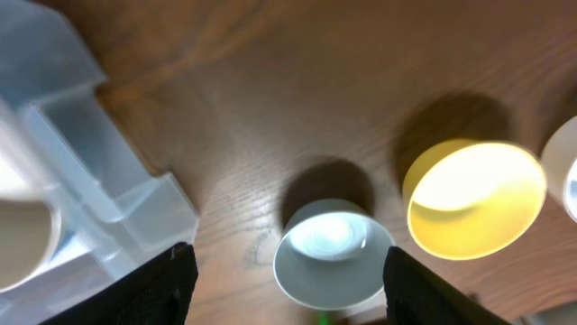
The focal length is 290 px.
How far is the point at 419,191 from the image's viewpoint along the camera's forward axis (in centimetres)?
30.4

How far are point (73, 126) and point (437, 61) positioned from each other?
317 millimetres

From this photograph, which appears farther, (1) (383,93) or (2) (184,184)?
(2) (184,184)

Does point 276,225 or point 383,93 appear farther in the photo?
point 276,225

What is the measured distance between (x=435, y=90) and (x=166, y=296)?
27.2 cm

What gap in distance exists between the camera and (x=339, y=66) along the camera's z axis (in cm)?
25.9

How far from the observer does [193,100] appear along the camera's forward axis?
0.269 meters

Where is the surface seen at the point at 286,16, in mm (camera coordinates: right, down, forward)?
(0, -121, 243)

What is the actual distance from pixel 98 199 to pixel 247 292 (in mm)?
230

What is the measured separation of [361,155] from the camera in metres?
0.291

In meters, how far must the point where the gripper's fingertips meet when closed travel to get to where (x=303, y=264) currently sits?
0.243

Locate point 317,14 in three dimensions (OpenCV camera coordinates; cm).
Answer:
(2.7, -12.2, 24.3)

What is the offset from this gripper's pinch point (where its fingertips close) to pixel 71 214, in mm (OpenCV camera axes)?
(-125, -4, 75)

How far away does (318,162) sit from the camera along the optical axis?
29.3 centimetres

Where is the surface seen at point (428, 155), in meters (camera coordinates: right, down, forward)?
(0.137, -0.005, 0.279)

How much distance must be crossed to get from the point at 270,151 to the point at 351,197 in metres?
0.099

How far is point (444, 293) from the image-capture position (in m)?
0.063

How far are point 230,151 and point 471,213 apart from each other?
0.849ft

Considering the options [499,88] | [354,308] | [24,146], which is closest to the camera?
[24,146]

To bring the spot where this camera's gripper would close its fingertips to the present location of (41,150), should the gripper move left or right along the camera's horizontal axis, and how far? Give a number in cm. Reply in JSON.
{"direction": "left", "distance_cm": 13.5}

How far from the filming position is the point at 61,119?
0.232 m

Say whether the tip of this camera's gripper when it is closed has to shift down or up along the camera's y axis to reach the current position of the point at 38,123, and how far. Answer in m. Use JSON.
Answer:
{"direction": "up", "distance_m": 0.057}

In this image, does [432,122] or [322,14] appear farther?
[432,122]

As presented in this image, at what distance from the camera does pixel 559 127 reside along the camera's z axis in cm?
28.1

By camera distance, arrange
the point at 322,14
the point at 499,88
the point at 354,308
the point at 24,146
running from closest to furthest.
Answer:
the point at 24,146, the point at 322,14, the point at 499,88, the point at 354,308

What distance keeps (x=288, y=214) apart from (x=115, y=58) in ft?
0.722

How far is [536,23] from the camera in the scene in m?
0.246
